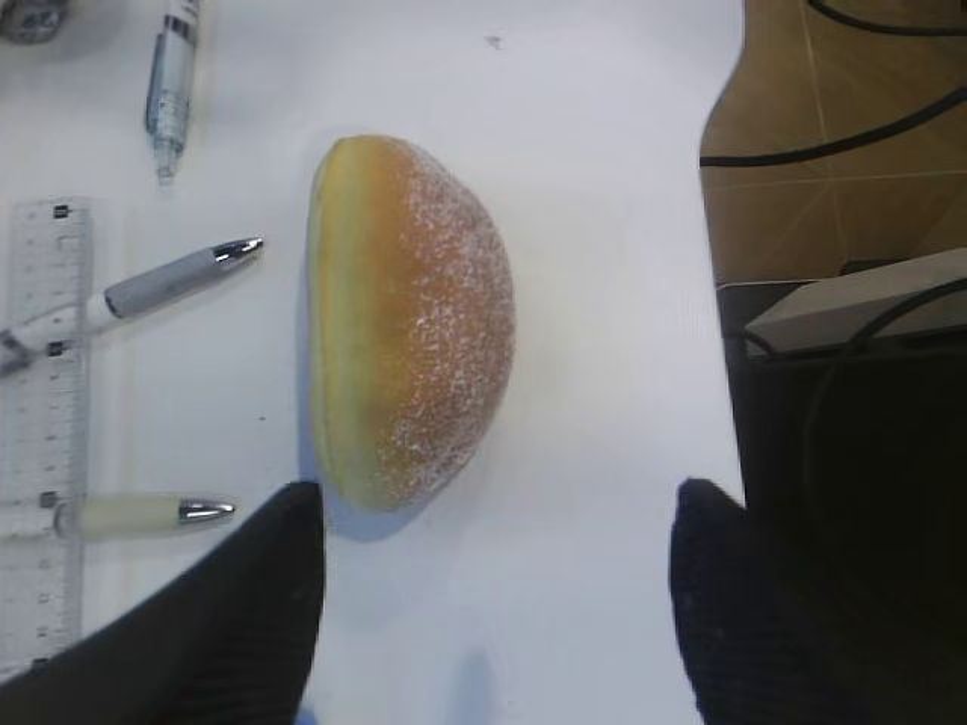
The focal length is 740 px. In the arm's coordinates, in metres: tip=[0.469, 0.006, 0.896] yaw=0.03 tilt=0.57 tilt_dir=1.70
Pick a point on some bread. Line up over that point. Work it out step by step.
Bread: at (405, 320)
Spot straight below the gripper: (517, 512)
Error right in the picture ≈ -0.029 m
Error up in the picture ≈ 0.053 m
Picture right, in the arm's axes = (cos(yaw), sin(yaw)) = (cos(0.03), sin(0.03)) = (1.000, 0.030)
Picture up, in the arm's axes = (-sin(yaw), cos(yaw)) = (-0.030, 1.000)
Move = error right × picture right + error up × picture up = -0.029 × (1.000, 0.030) + 0.053 × (-0.030, 1.000) = (-0.031, 0.052) m
Target = tip + move = (0.469, 0.006) + (-0.031, 0.052) = (0.438, 0.058) m
Length of the move = √((-0.031)² + 0.052²) = 0.061 m
Lined up before the move (within 0.02 m)? 0.061 ≥ 0.02, so no
